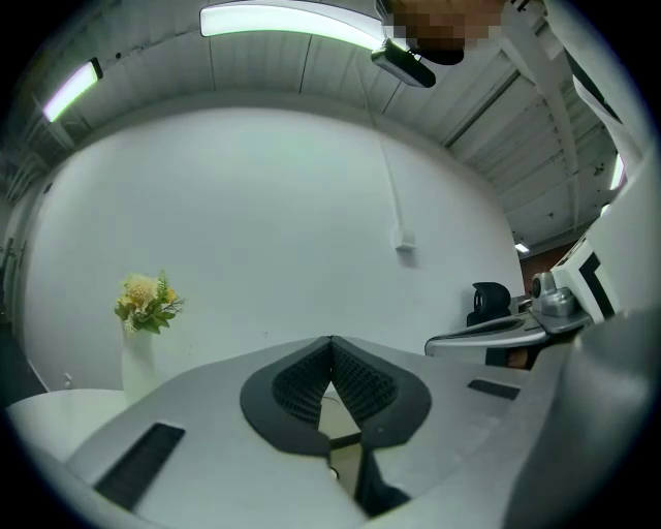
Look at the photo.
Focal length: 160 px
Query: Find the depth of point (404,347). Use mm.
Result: 517 mm
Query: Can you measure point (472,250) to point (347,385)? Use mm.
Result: 1173 mm
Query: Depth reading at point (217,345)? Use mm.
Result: 375 mm
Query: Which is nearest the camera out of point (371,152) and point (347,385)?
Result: point (347,385)
